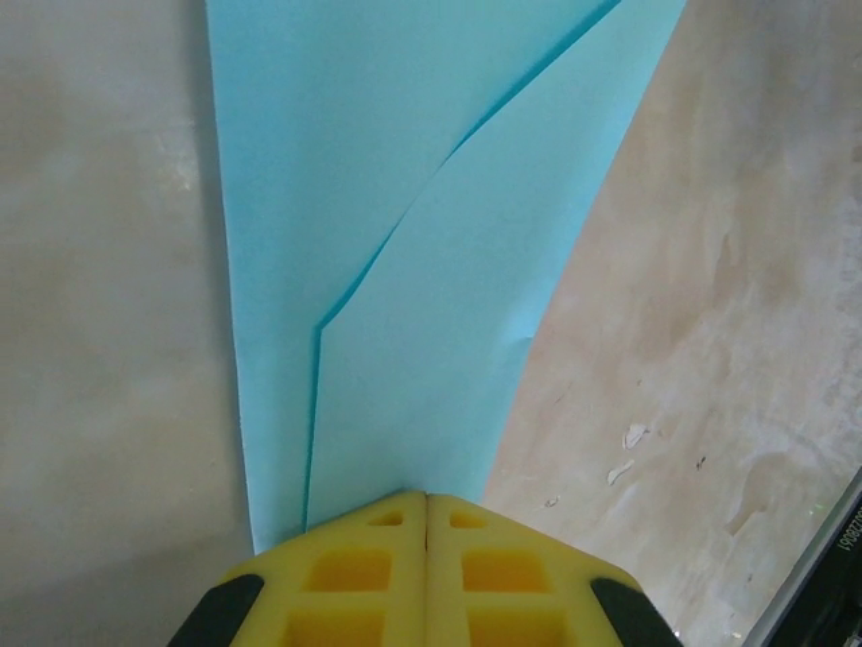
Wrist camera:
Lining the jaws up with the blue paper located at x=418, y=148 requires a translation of 0 cm to the left and 6 cm up.
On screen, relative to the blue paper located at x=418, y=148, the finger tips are lower.
